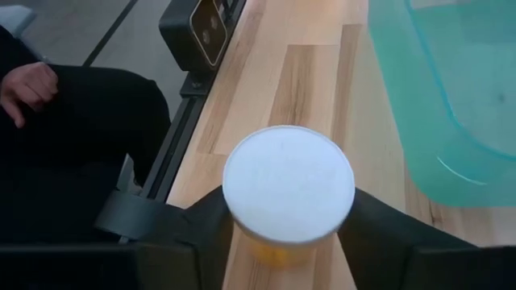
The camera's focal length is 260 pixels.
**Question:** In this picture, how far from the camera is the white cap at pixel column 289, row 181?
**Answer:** Around 0.081 m

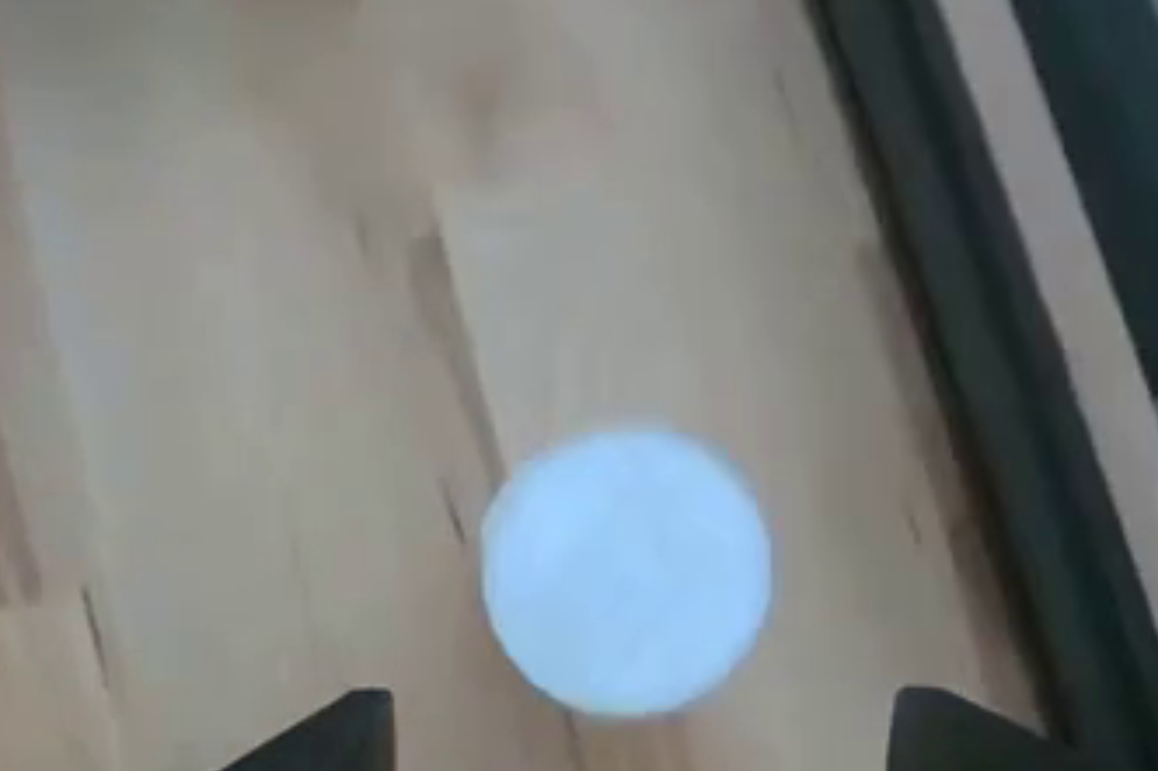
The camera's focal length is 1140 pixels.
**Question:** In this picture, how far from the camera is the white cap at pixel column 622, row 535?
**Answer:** Around 0.176 m

